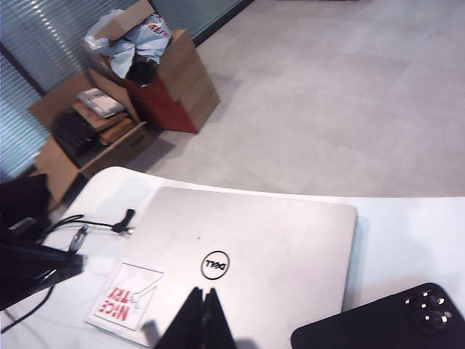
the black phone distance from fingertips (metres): 0.31
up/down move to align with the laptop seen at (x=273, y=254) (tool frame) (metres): down: 0.22
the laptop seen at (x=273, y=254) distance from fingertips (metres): 0.33
